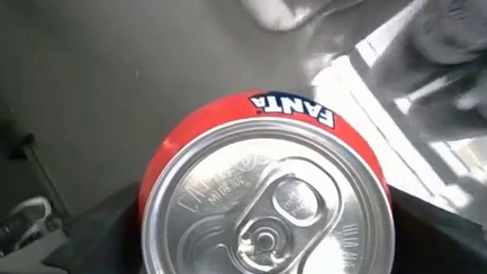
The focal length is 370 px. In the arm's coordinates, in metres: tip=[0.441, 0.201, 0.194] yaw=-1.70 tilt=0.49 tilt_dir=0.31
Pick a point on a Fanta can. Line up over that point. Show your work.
Fanta can: pixel (265, 220)
Where the gripper would land: (260, 192)
Offset right in the picture ≈ 0.004 m
Offset up in the picture ≈ -0.003 m
Picture right, in the arm's axes = (cos(yaw), sin(yaw)) = (cos(-1.70), sin(-1.70)) = (-0.129, -0.992)
Picture up, in the arm's axes = (-sin(yaw), cos(yaw)) = (0.992, -0.129)
Move = offset right × picture right + offset up × picture up = 0.004 × (-0.129, -0.992) + (-0.003) × (0.992, -0.129) = (-0.003, -0.004) m
New position = tip + move = (0.441, 0.201) + (-0.003, -0.004) = (0.438, 0.197) m
Distance to move = √((-0.003)² + (-0.004)²) = 0.005 m
Lined up to begin with (within 0.02 m)? 0.005 < 0.02, so yes
